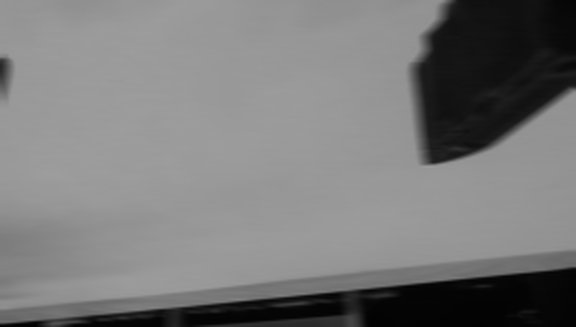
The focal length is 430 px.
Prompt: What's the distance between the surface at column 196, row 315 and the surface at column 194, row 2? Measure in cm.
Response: Best guess: 193.0 cm.

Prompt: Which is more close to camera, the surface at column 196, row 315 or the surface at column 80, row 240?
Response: The surface at column 80, row 240 is closer.

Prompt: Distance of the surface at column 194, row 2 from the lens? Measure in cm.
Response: It's about 17.0 cm away.

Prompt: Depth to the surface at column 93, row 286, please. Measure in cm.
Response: Its depth is about 41.8 cm.

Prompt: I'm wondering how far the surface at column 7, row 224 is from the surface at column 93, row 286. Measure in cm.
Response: ~13.1 cm

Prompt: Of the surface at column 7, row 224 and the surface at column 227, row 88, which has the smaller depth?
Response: The nearer one is the surface at column 227, row 88.

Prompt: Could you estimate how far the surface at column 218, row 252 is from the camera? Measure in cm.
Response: Approximately 35.6 cm.

